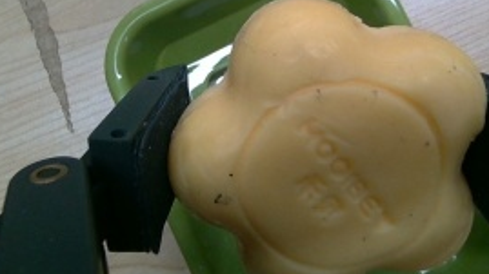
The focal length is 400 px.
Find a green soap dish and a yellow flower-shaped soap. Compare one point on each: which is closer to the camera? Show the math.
Green soap dish: at (179, 29), depth ≈ 14.0 cm
Yellow flower-shaped soap: at (319, 146), depth ≈ 6.5 cm
Compare the depths: 6.5 < 14.0
Closer to the camera: yellow flower-shaped soap
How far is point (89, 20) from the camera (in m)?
0.16
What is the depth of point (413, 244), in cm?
6.9
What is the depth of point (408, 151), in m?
0.07
